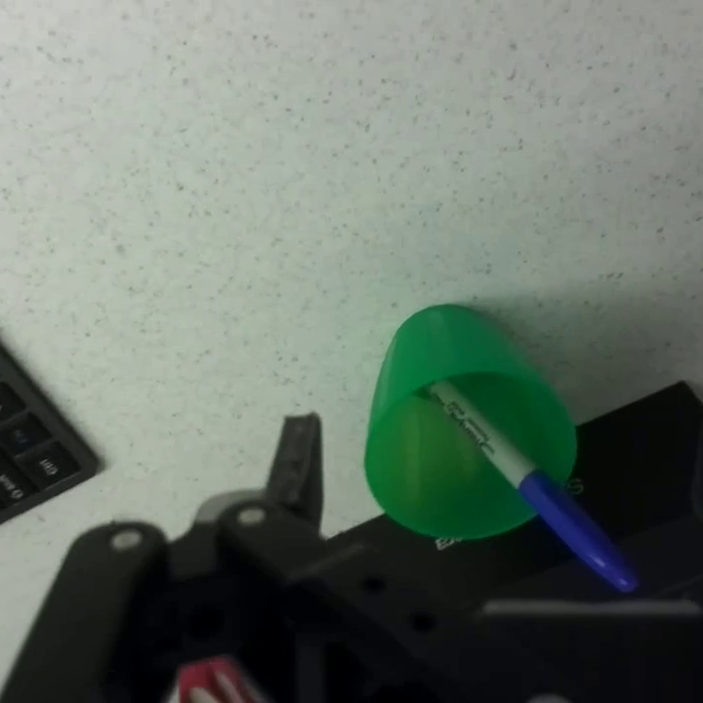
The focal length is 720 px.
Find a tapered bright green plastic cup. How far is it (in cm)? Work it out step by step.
Position in the image: (445, 494)
Opposite edges: (385, 356), (528, 519)
Size in the image = √((528 − 385)² + (519 − 356)²) = 217 px
True size ≈ 8.4 cm
Depth = focal length × true size ÷ size in the image = 720 × 8.4 ÷ 217 = 27.9 cm
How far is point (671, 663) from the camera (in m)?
0.087
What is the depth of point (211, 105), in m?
0.274
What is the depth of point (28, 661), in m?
0.085
